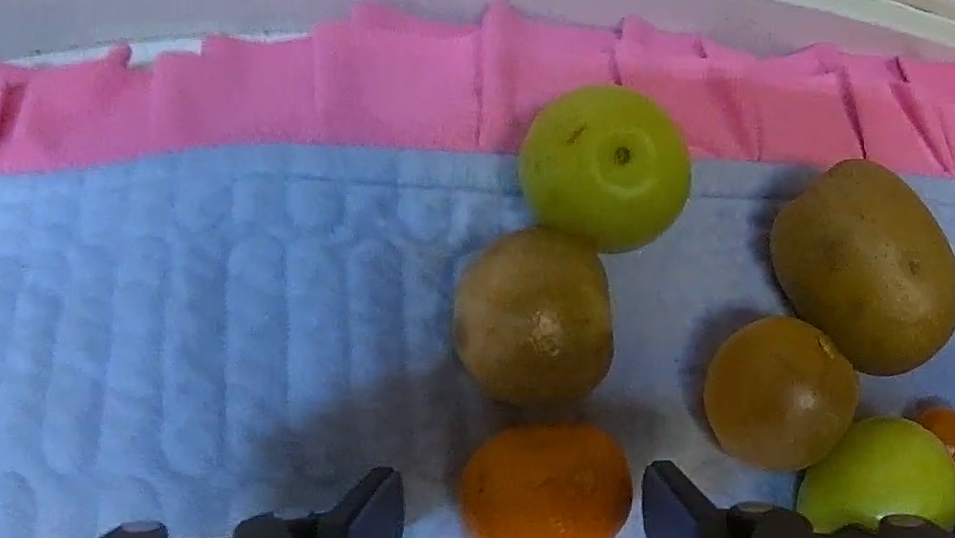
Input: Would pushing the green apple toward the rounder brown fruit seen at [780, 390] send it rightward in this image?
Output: yes
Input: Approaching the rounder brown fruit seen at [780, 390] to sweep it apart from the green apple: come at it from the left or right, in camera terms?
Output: left
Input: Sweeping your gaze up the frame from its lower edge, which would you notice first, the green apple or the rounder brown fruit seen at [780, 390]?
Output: the rounder brown fruit
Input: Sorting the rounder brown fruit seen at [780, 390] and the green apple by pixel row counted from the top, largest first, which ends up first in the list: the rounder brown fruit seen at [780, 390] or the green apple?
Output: the rounder brown fruit
